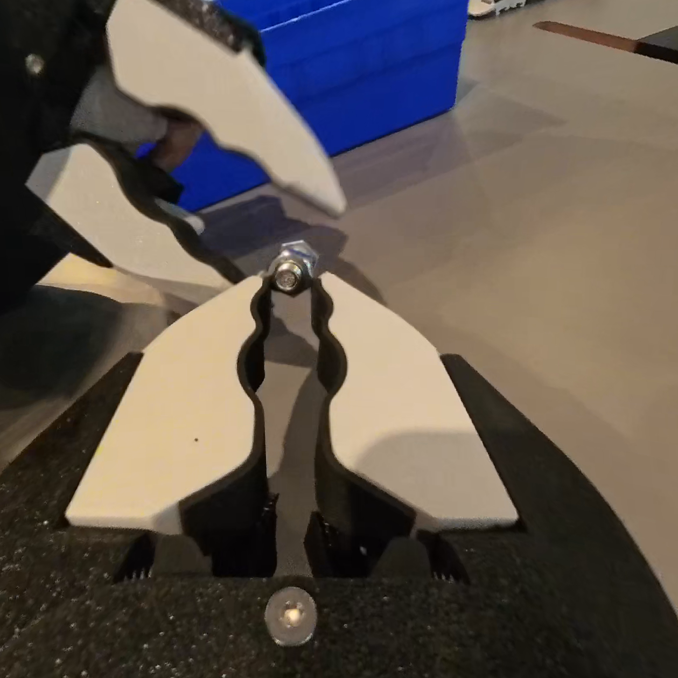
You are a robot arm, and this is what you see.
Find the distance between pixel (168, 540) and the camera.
5.8cm
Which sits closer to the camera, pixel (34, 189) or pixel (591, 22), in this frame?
Pixel (34, 189)
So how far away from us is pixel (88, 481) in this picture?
6.4cm
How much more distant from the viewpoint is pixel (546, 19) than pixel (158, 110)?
35.6cm
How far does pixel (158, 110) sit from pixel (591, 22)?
50.9cm
